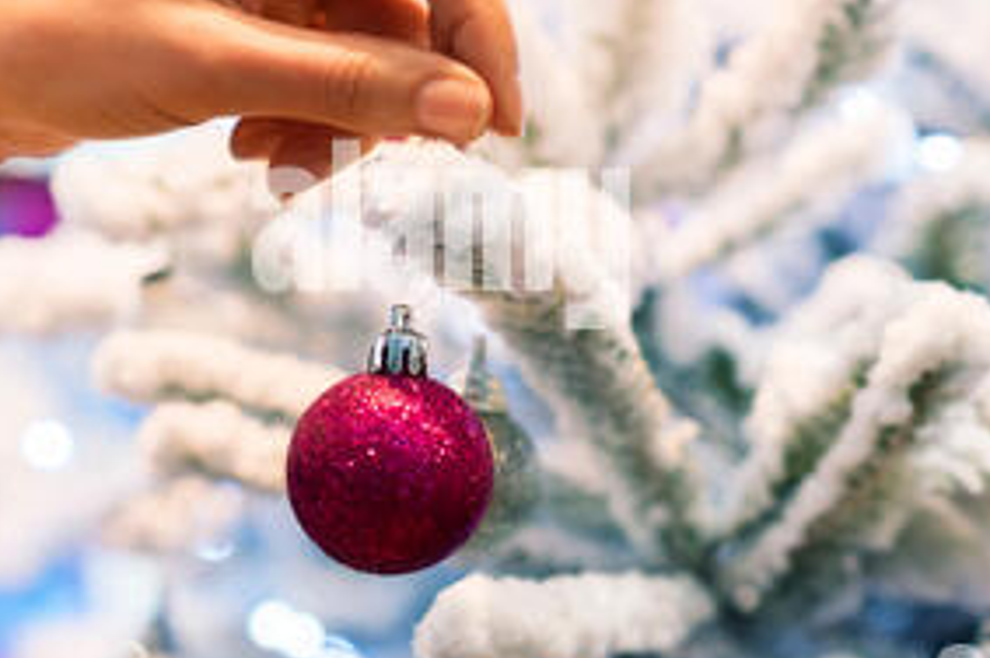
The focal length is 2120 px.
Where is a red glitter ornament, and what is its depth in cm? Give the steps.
Pixel: (390, 463)
Opposite edges: (379, 572), (404, 309)
Apparent size = √((404 − 379)² + (572 − 309)²) = 264 px
Real size ≈ 7.0 cm
Depth = focal length × real size / apparent size = 2120 × 7.0 / 264 = 56.2 cm
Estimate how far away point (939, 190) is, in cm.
75.4
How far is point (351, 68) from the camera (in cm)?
54.4
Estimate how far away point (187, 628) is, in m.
0.795
